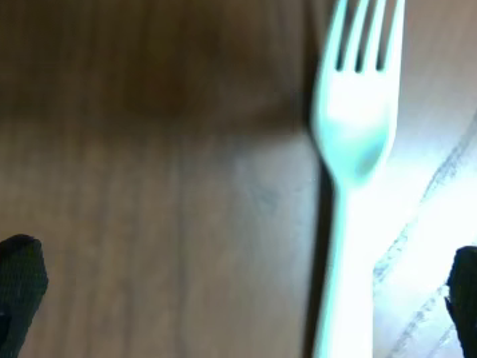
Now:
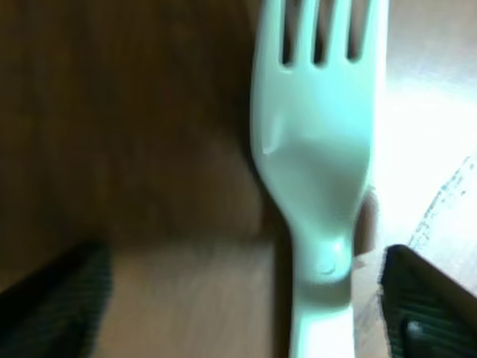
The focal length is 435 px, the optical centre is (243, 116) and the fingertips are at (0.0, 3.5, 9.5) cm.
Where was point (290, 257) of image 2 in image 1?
[330, 201]
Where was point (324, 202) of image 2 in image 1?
[354, 166]
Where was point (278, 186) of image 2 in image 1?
[326, 147]
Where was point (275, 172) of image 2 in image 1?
[325, 136]
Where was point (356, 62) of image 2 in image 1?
[381, 71]
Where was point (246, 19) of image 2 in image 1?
[315, 45]
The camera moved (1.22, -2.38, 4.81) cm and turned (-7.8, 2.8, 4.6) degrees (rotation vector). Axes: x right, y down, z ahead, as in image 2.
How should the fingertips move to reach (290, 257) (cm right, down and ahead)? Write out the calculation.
Same point in image 1: (330, 201)
Lens distortion: small
Without the rotation = (330, 201) rotated by (7.8, -2.8, -4.6) degrees = (311, 134)
Shift in y = 134 - 257 = -123 px
Pixels from centre = 134 - 116 = 18 px
Depth = (focal length · move down - pixels from centre · move ahead) / shift = (435 · (-2.38) - 18 · 4.81) / (-123) = (-1035.3 - 86.58) / (-123) = -1121.88 / (-123) = 9.1 cm
Right of the camera = (x - centre x) · depth / focal length = (290 - 243) · 9.1 / 435 = 1.0 cm
Down from the camera = (y - centre y) · depth / focal length = (257 - 116) · 9.1 / 435 = 2.9 cm
Offset = (right, down, depth) - fingertips = (1.0, 2.9, 9.1) - (0.0, 3.5, 9.5) = (1.0, -0.6, -0.4) cm
Between the fingers? yes
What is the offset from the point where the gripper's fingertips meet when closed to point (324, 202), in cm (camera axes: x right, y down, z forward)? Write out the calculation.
Same point in image 1: (354, 166)
Lens distortion: small
Without the rotation = (354, 166) rotated by (7.8, -2.8, -4.6) degrees = (332, 98)
Shift in y = 98 - 202 = -104 px
Pixels from centre = 98 - 116 = -18 px
Depth = (focal length · move down - pixels from centre · move ahead) / shift = (435 · (-2.38) - (-18) · 4.81) / (-104) = (-1035.3 - (-86.58)) / (-104) = -948.72 / (-104) = 9.1 cm
Right of the camera = (x - centre x) · depth / focal length = (324 - 243) · 9.1 / 435 = 1.7 cm
Down from the camera = (y - centre y) · depth / focal length = (202 - 116) · 9.1 / 435 = 1.8 cm
Offset = (right, down, depth) - fingertips = (1.7, 1.8, 9.1) - (0.0, 3.5, 9.5) = (1.7, -1.7, -0.4) cm
Between the fingers? maybe
